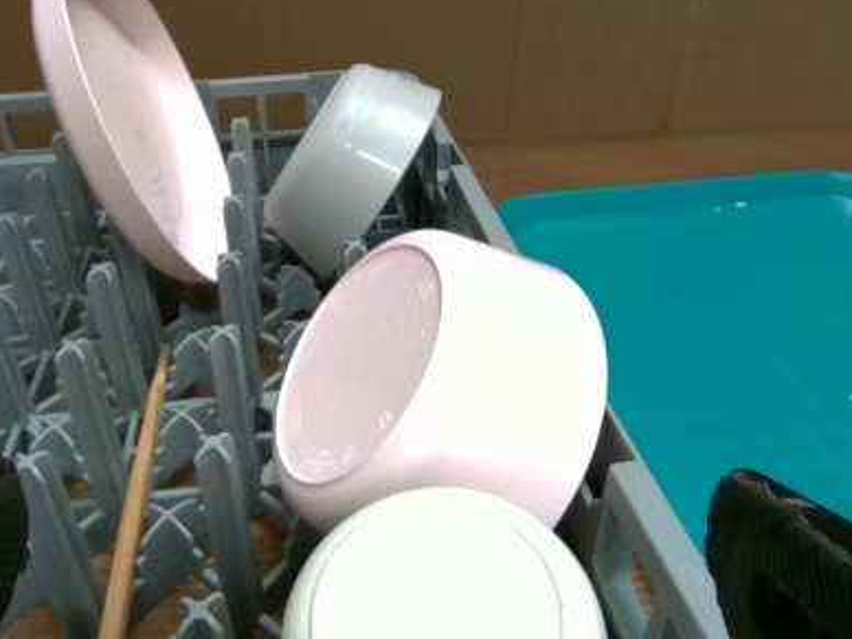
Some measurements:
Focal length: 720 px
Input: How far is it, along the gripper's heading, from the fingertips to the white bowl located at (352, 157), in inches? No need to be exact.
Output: Approximately 10 in
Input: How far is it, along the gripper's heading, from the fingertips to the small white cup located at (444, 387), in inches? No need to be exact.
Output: Approximately 3 in
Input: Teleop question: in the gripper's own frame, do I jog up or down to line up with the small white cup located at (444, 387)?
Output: Down
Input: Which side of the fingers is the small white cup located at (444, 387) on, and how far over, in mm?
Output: 19 mm right
